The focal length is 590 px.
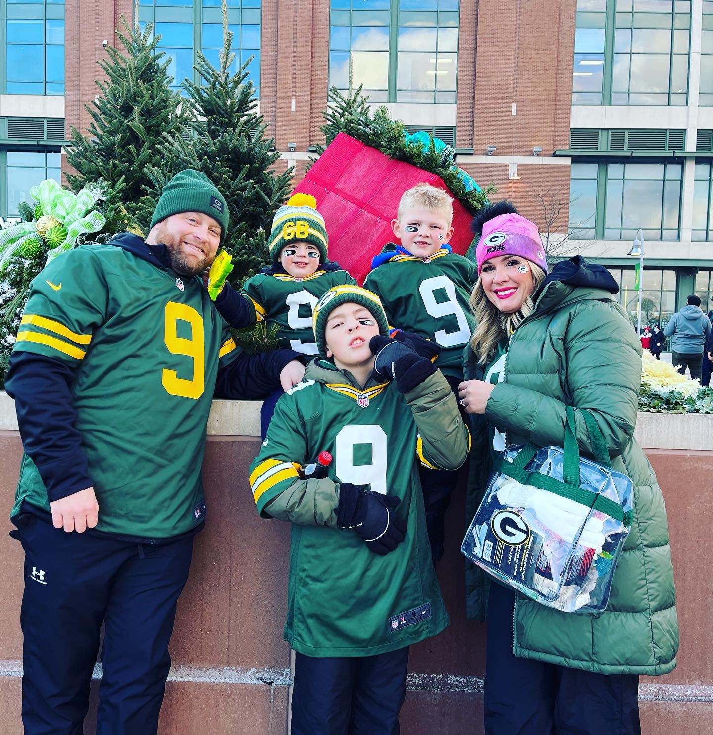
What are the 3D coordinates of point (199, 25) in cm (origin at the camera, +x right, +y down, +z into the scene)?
(-676, -1477, 2531)

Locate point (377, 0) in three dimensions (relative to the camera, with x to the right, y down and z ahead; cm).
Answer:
(90, -1571, 2508)

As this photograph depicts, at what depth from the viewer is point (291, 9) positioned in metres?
25.0

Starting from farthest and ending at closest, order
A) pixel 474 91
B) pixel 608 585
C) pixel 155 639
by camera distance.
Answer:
pixel 474 91
pixel 155 639
pixel 608 585

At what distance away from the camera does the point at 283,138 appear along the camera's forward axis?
25375 millimetres

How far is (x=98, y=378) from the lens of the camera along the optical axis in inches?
88.8

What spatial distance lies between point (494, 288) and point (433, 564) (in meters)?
1.26

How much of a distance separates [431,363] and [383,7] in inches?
1090

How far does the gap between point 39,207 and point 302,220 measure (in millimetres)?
1583

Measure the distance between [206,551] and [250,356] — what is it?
98cm

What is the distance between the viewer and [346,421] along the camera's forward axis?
2.33 meters

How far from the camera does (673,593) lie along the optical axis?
2.15 meters

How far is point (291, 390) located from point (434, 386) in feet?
2.00

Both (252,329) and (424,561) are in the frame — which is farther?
(252,329)

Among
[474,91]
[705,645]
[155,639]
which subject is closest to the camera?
[155,639]

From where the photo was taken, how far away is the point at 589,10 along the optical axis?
84.2 feet

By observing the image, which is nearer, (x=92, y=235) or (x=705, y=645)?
(x=705, y=645)

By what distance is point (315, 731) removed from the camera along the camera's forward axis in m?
2.23

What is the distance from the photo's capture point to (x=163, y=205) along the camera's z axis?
2.59m

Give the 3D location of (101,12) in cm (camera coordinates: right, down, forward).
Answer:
(-1109, -1548, 2553)

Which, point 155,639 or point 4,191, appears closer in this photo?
point 155,639

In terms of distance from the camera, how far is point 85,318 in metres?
2.18

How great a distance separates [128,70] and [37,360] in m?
4.93
